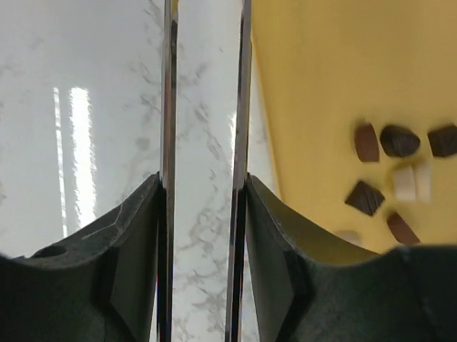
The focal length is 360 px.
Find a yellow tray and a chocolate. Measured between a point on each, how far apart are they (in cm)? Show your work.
Yellow tray: pixel (377, 30), depth ≈ 31.8 cm
Chocolate: pixel (400, 142), depth ≈ 32.0 cm
Offset in the image plane ≈ 10.3 cm
Depth offset = 32.0 - 31.8 = 0.2 cm
Distance = sqrt(offset in the image plane^2 + depth offset^2) = sqrt(10.3^2 + 0.2^2) = 10.3 cm
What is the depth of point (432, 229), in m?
0.352
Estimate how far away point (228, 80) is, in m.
0.324
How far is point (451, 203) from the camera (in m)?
0.348
